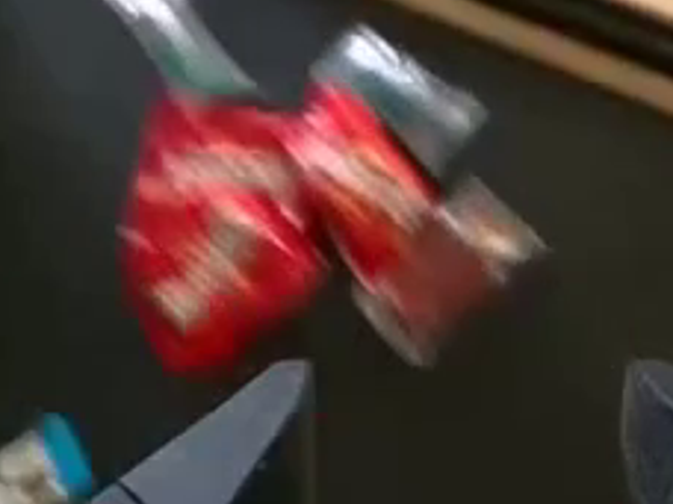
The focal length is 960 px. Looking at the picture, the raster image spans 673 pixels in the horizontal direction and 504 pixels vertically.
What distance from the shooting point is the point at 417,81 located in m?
0.438

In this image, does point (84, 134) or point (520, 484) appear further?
point (84, 134)

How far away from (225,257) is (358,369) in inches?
2.94

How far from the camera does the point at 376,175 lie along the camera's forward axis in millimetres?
412

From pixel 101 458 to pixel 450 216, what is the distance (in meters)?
0.180

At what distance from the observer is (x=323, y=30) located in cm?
46.6

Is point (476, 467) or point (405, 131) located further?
point (405, 131)

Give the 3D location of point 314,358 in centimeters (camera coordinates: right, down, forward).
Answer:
(-0.9, 4.5, 41.1)

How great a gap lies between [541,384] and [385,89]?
15.0 cm

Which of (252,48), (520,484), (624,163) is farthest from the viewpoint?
(252,48)

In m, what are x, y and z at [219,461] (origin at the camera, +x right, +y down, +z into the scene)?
(-0.009, 0.017, 0.078)

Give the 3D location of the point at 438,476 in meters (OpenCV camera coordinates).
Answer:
(0.042, 0.091, 0.389)

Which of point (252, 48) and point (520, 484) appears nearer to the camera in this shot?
point (520, 484)

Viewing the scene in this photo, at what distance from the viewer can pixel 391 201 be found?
16.17 inches

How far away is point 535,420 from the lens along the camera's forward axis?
391mm

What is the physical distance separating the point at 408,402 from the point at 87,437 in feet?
0.449

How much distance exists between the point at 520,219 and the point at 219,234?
0.432 feet

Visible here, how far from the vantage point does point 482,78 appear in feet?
1.469

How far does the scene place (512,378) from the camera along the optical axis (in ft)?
1.306

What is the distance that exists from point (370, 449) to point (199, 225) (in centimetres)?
12.1

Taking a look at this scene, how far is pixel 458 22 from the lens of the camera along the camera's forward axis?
0.458m

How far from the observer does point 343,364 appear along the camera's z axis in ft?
1.342

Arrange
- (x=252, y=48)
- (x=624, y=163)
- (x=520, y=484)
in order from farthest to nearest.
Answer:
(x=252, y=48)
(x=624, y=163)
(x=520, y=484)
